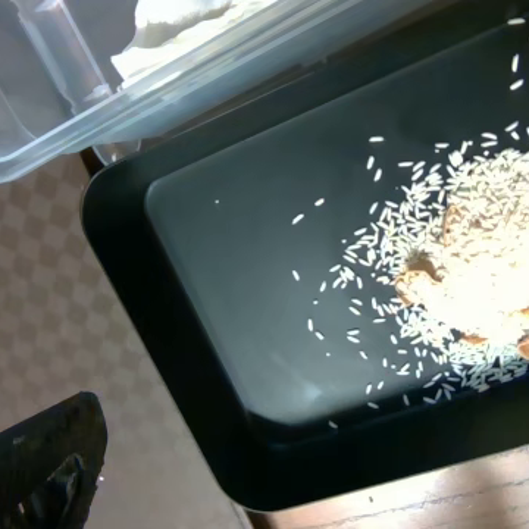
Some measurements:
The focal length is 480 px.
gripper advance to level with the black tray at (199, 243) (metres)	0.161
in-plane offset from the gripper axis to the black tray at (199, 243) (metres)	0.072 left; 0.024 down
